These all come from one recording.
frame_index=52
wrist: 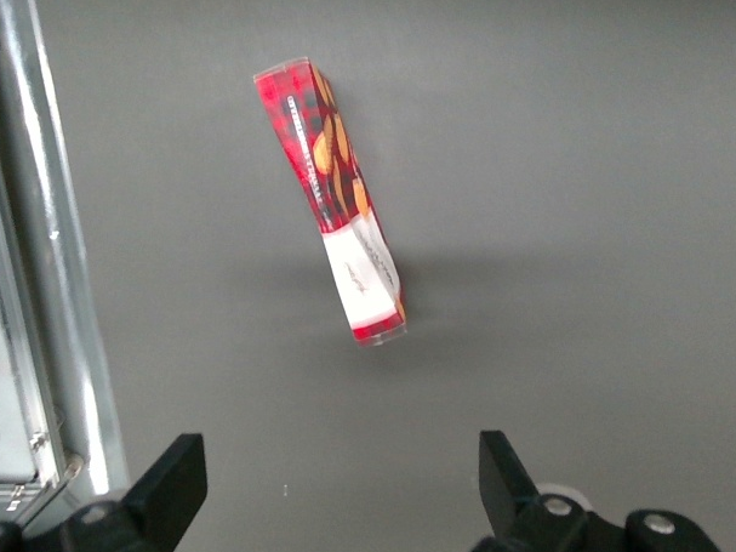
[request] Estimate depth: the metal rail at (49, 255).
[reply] 46.6 cm
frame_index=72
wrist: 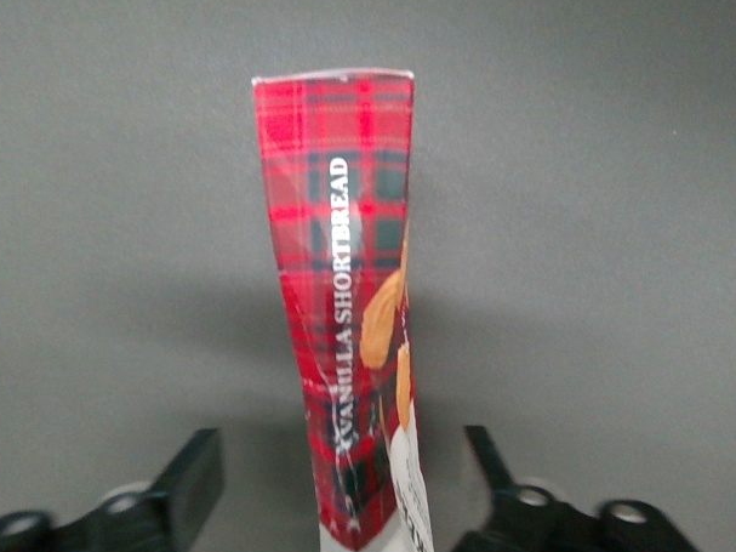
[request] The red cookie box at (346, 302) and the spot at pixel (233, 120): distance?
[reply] 14.0 cm
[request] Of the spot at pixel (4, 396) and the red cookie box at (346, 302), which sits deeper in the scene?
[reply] The spot at pixel (4, 396)
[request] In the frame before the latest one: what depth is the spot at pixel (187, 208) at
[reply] 45.3 cm
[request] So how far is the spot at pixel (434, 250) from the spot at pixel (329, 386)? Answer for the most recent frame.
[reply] 12.2 cm
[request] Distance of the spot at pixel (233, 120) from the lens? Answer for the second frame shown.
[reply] 22.0 cm
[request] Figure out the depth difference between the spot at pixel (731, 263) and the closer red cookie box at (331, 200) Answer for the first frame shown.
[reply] 10.4 cm
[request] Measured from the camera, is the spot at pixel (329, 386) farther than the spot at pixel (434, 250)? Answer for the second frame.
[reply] No
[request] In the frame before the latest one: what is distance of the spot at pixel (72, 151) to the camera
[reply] 44.3 cm
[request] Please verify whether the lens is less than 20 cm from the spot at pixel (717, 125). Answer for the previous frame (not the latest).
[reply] No
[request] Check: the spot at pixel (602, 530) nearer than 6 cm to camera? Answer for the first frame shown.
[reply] No
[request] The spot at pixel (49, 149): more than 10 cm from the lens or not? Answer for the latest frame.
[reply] Yes
